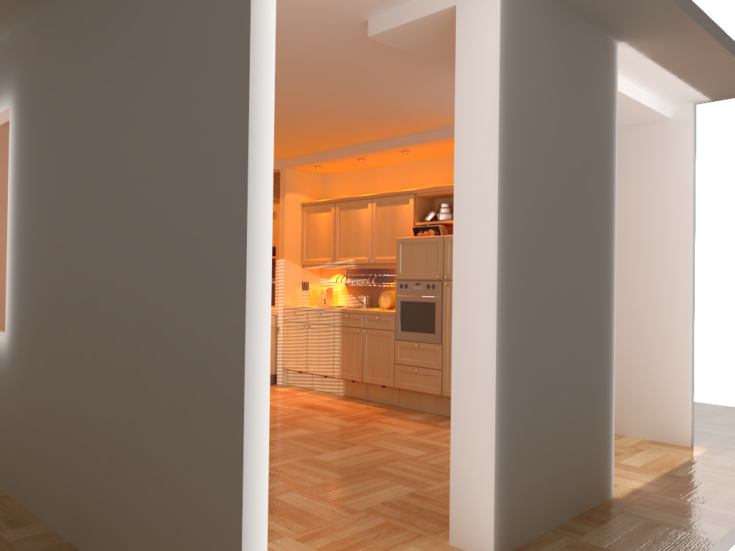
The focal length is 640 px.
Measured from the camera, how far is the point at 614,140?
3769 millimetres

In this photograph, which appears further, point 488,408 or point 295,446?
point 295,446

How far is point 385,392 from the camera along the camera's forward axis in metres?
6.55

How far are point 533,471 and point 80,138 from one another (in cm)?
270

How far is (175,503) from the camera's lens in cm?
232

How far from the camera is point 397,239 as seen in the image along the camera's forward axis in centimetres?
635

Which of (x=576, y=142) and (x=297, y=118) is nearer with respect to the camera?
(x=576, y=142)

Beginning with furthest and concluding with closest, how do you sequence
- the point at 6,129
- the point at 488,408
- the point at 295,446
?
the point at 6,129 → the point at 295,446 → the point at 488,408

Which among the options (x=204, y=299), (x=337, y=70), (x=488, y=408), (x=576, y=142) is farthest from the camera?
(x=337, y=70)

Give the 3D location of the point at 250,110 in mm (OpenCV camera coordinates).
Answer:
(-374, -528, 2039)

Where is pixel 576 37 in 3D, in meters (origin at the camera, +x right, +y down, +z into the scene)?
(1.13, -1.28, 3.43)

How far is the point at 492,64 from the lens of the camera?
2.93 meters

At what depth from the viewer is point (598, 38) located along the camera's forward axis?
3615 millimetres

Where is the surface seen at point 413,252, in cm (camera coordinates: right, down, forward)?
(44, -23, 621)

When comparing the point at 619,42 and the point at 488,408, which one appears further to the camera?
the point at 619,42

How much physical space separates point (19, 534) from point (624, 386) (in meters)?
4.46

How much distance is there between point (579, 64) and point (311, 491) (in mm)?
2871

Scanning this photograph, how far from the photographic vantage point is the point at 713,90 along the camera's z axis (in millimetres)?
4673

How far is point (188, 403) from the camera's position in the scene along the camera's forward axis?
89.1 inches

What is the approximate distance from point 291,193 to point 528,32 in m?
4.93

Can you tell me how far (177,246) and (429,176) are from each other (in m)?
4.80

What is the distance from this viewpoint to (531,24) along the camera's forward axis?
3096 millimetres

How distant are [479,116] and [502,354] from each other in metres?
1.11
